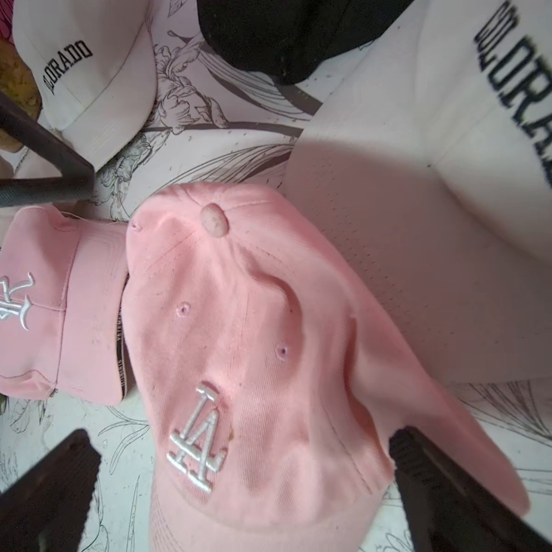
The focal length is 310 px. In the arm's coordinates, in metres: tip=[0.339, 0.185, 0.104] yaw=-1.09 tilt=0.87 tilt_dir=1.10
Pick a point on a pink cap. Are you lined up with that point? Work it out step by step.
Pink cap: at (45, 324)
Going straight down, the gripper lands at: (301, 420)
Offset right in the image ≈ -0.238 m
Offset up in the image ≈ 0.042 m
Image right, in the arm's axes = (cos(yaw), sin(yaw)) = (cos(-1.09), sin(-1.09)) = (0.462, -0.887)
Image up, in the arm's axes = (-sin(yaw), cos(yaw)) = (0.887, 0.462)
Move = offset right · image right + offset up · image up = -0.238 · (0.462, -0.887) + 0.042 · (0.887, 0.462) = (-0.073, 0.231) m
New position = tip + move = (0.339, 0.185) + (-0.073, 0.231) = (0.266, 0.416) m
Distance to move = √((-0.073)² + 0.231²) = 0.242 m
Lined up (within 0.02 m)? 0.242 ≥ 0.02, so no
